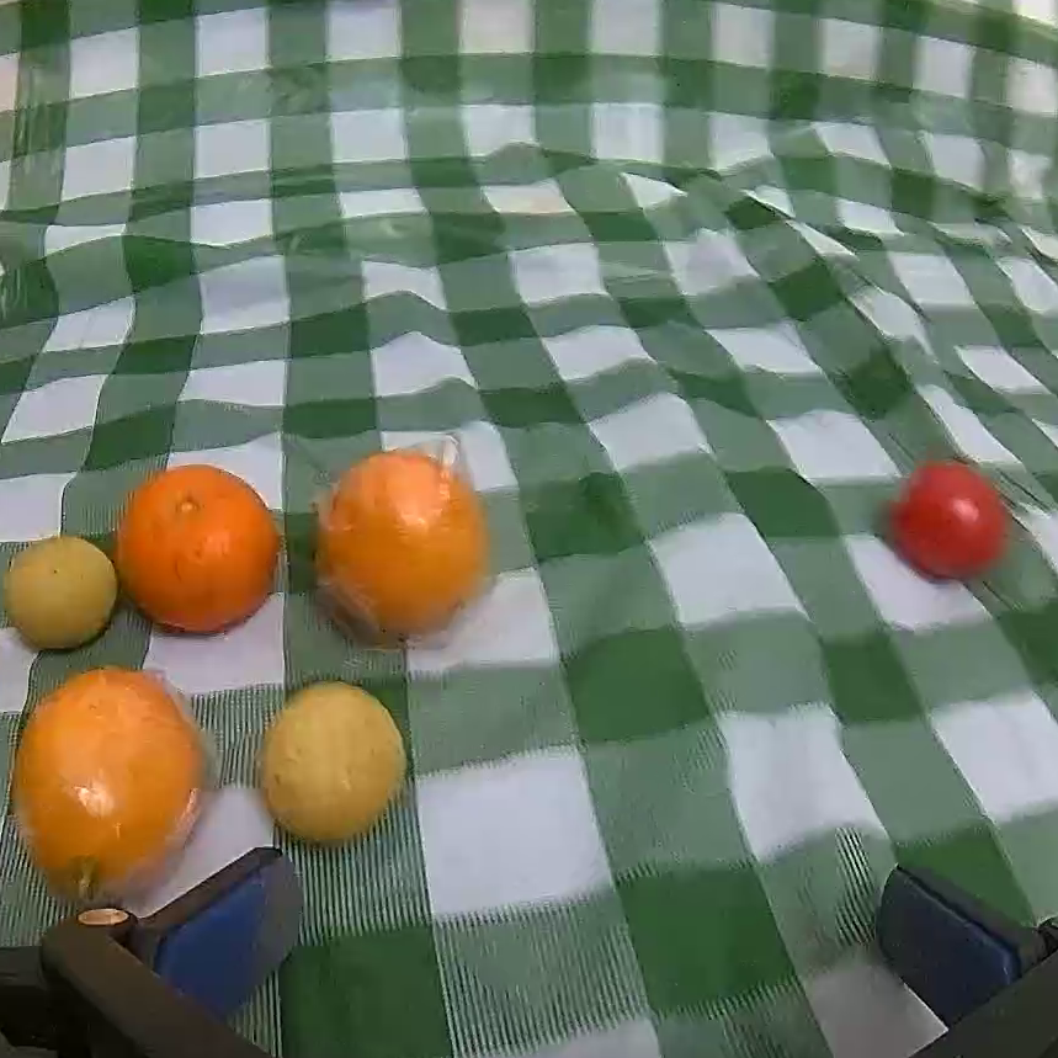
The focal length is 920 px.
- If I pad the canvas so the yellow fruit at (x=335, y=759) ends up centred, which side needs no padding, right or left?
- Right.
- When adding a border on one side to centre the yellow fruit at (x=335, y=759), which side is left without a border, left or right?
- Right.
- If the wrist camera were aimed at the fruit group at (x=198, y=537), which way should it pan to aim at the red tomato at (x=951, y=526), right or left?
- Right.
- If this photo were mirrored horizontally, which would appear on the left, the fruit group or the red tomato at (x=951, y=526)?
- The red tomato.
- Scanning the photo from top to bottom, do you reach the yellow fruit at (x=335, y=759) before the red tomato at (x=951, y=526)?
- No.
